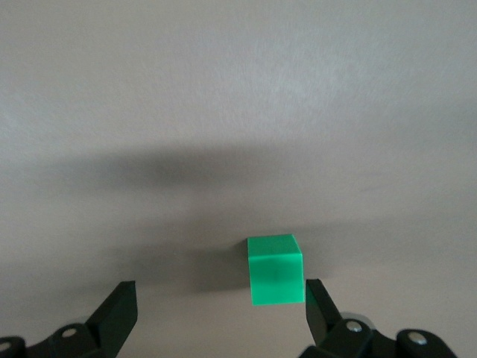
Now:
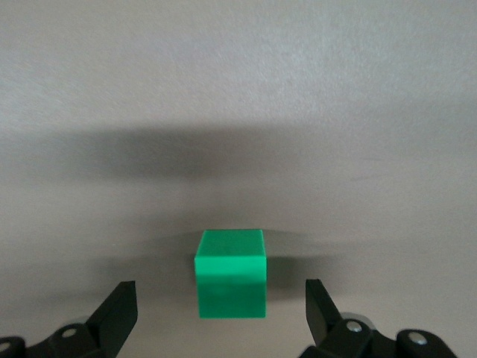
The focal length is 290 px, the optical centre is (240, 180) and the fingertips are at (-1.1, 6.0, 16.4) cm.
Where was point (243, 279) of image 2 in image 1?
[285, 272]
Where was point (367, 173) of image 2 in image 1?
[372, 183]
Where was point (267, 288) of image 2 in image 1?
[304, 277]
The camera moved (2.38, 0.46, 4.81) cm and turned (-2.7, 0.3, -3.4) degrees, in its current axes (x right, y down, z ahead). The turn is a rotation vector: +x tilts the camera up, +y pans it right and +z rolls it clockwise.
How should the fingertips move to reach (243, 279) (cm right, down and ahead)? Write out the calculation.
Same point in image 1: (285, 272)
Lens distortion: small
Corrected for the turn = (285, 272) rotated by (2.7, -0.3, 3.4) degrees = (278, 260)
Parallax in x = 278 - 243 = 35 px
Pixels from centre = 278 - 240 = 38 px
Depth = (focal length · move right - pixels from centre · move ahead) / parallax = (290 · 2.38 - 38 · 4.81) / 35 = (690.2 - 182.78) / 35 = 507.42 / 35 = 14.5 cm
Right of the camera = (x - centre x) · depth / focal length = (243 - 240) · 14.5 / 290 = 0.1 cm
Down from the camera = (y - centre y) · depth / focal length = (279 - 180) · 14.5 / 290 = 5.0 cm
Offset = (right, down, depth) - fingertips = (0.1, 5.0, 14.5) - (-1.1, 6.0, 16.4) = (1.2, -1.0, -1.9) cm
Would closing now pinch that exact spot? maybe
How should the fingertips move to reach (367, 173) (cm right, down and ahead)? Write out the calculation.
Same point in image 1: (372, 183)
Lens distortion: small
Corrected for the turn = (372, 183) rotated by (2.7, -0.3, 3.4) degrees = (370, 177)
Parallax in y = 177 - 173 = 4 px, too small to triangulate
Depth by eye ≈ 15.9 cm
Right of the camera = (x - centre x) · depth / focal length = (367 - 240) · 15.9 / 290 = 7.0 cm
Down from the camera = (y - centre y) · depth / focal length = (173 - 180) · 15.9 / 290 = -0.4 cm
Offset = (right, down, depth) - fingertips = (7.0, -0.4, 15.9) - (-1.1, 6.0, 16.4) = (8.1, -6.4, -0.5) cm
Would closing now pinch that exact spot? no
